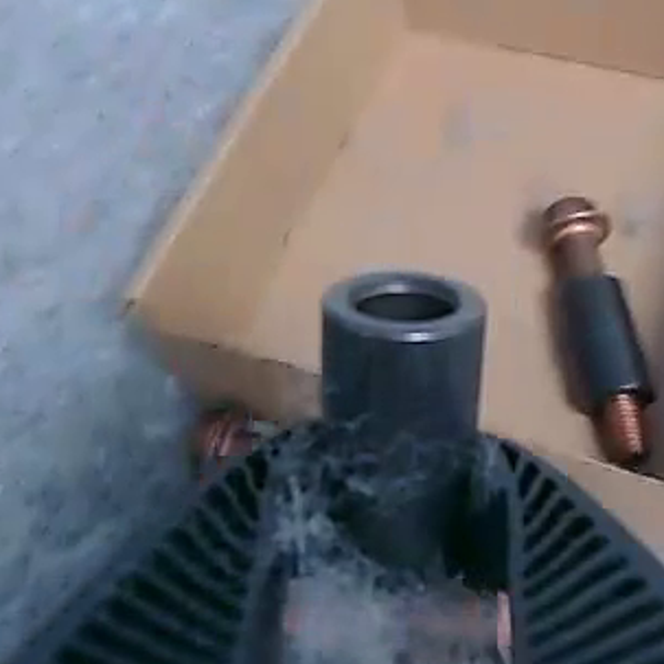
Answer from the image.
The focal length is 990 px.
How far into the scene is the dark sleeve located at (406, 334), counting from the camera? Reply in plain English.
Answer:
From where the picture was taken, the dark sleeve located at (406, 334) is about 4.0 in away.
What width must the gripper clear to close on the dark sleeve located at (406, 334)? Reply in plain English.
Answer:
The real width of the dark sleeve located at (406, 334) is roughly 0.7 in.
